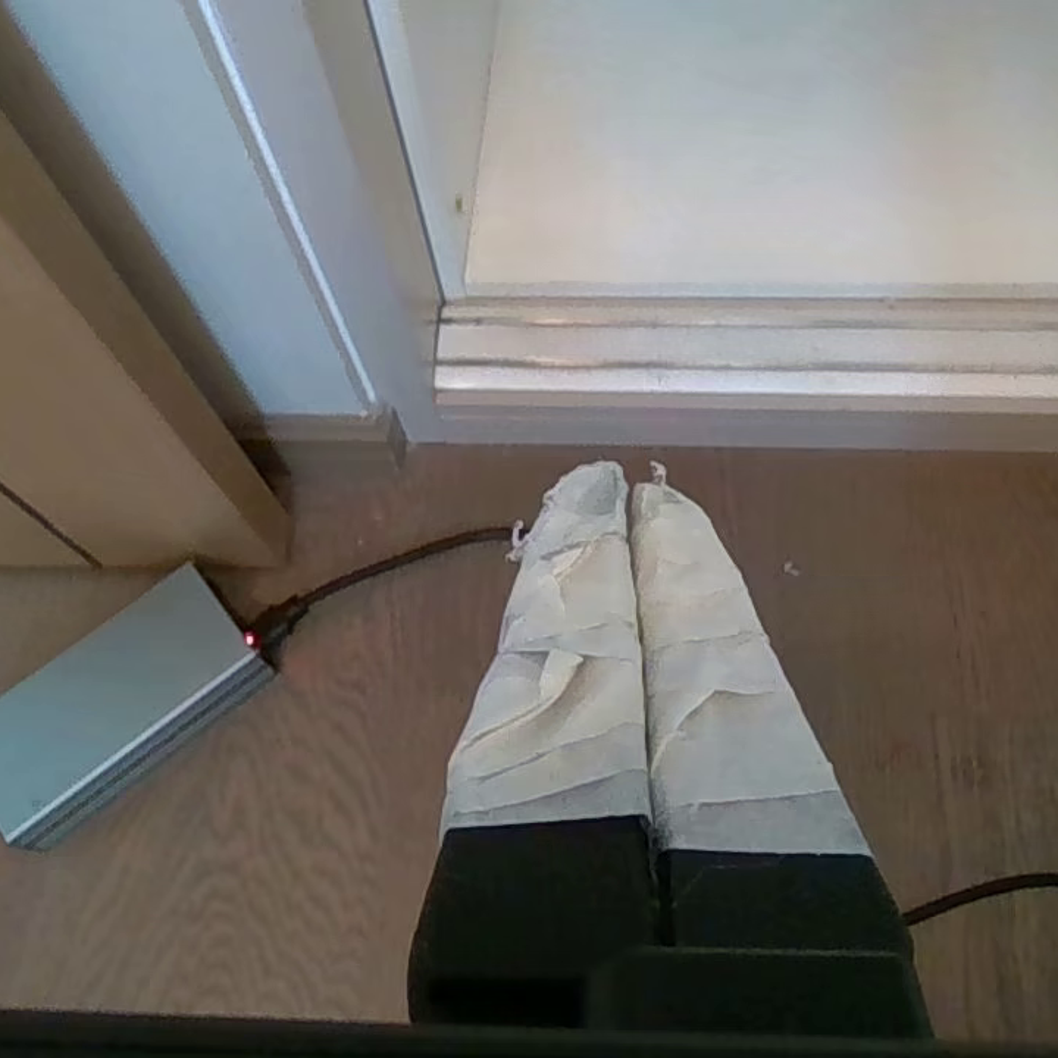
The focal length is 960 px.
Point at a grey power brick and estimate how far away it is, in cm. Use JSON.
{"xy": [108, 704], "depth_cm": 69.3}
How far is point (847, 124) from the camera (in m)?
0.85
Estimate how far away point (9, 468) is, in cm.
62.6
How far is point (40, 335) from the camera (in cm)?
49.2
